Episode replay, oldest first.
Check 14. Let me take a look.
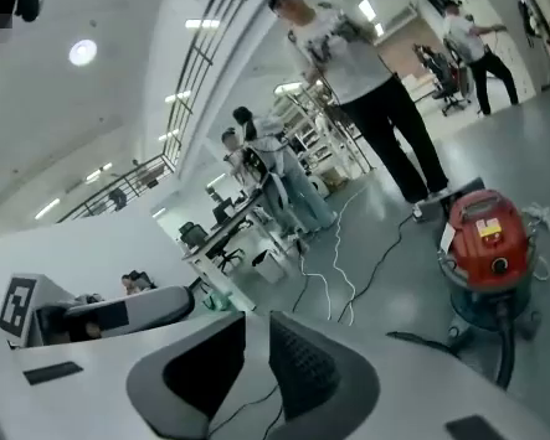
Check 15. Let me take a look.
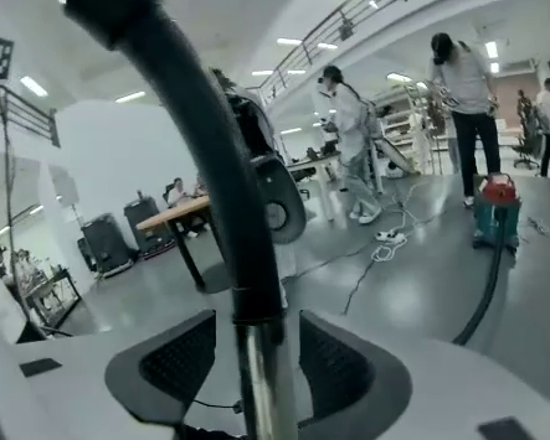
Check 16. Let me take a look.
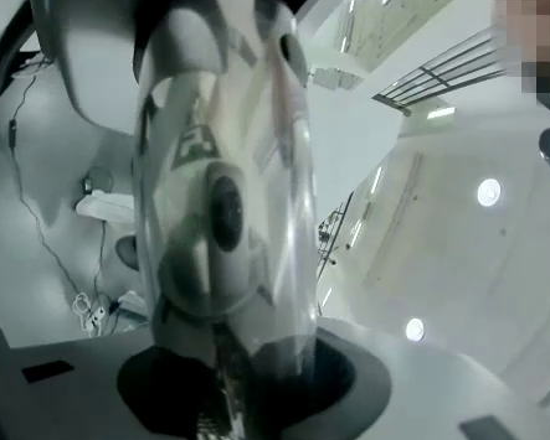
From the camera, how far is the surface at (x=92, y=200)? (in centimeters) About 89cm
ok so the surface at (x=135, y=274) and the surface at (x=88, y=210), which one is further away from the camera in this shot The surface at (x=135, y=274)
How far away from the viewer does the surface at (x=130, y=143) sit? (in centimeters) About 121cm
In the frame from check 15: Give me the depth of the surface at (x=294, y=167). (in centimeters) About 242cm
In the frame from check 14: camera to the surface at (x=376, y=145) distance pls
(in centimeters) About 111cm
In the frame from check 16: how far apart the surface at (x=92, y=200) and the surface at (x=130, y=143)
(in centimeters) About 60cm
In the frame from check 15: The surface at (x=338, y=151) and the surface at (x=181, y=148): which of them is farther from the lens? The surface at (x=181, y=148)
